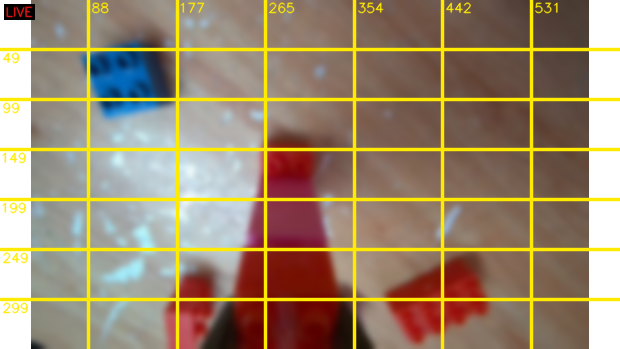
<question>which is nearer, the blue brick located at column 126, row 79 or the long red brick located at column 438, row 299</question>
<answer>The blue brick is closer to the camera.</answer>
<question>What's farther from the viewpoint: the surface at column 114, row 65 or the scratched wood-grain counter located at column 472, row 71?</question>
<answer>The scratched wood-grain counter located at column 472, row 71 is the more distant one.</answer>
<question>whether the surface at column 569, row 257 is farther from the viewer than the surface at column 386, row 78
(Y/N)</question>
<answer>Y.</answer>
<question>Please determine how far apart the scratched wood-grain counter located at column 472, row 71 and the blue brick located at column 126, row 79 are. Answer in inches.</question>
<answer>That's roughly 7.9in.</answer>
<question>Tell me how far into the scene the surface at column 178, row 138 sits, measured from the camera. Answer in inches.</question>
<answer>It's about 6.0in away.</answer>
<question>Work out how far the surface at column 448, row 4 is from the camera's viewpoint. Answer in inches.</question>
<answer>5.7in, roughly.</answer>
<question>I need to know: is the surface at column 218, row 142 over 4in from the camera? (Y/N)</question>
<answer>Y.</answer>
